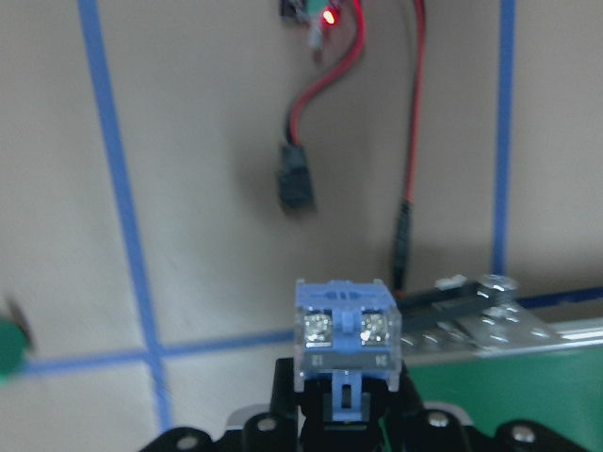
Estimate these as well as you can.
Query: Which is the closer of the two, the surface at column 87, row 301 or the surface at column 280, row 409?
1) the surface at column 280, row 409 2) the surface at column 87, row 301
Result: 1
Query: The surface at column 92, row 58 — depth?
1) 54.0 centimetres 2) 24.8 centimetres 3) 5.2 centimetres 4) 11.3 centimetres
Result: 2
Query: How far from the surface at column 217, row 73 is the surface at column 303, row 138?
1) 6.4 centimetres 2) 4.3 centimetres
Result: 1
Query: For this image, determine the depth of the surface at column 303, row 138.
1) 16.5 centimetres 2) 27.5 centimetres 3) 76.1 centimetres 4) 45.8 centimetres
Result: 2
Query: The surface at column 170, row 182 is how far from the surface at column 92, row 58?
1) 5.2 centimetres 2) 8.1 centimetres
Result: 2
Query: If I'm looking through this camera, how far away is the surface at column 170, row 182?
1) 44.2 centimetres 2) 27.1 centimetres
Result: 2
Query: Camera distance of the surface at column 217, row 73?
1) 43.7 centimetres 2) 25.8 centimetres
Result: 2
